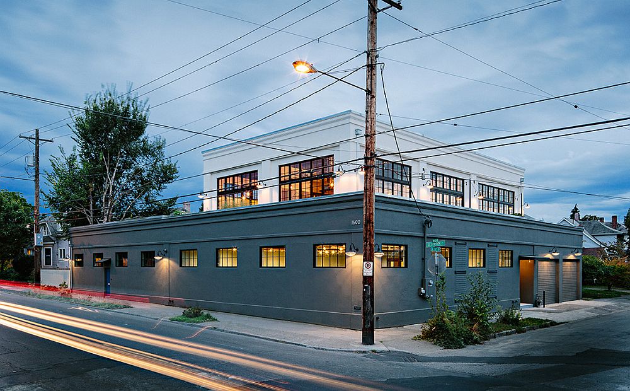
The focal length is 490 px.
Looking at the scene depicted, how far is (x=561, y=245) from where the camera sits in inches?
1161

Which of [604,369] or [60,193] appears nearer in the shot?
[604,369]

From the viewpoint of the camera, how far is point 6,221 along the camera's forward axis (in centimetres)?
4822

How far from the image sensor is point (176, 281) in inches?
1035

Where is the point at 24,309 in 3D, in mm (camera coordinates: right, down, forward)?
(-13609, 5352, 22891)

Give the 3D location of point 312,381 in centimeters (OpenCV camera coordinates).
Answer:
(-6, 373, 980)

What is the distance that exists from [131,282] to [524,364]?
2421cm

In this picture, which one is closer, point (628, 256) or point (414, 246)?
point (414, 246)

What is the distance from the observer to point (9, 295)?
1267 inches

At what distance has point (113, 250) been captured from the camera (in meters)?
31.9

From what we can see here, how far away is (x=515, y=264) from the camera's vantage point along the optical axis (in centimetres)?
2561

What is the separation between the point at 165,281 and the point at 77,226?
767 inches

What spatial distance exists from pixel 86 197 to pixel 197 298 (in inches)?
800

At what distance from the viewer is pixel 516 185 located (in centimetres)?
3612

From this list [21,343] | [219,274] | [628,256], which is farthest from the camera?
[628,256]

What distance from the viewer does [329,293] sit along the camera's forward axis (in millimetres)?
18797

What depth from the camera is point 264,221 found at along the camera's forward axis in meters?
21.8

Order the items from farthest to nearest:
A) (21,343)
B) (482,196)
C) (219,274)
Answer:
1. (482,196)
2. (219,274)
3. (21,343)

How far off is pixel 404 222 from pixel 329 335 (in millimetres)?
5523

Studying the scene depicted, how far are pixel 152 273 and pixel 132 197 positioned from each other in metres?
16.7

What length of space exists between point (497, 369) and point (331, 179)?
1675 centimetres

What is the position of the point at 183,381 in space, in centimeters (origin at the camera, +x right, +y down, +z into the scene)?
(-258, 363, 956)

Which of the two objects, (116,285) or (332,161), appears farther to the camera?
(116,285)
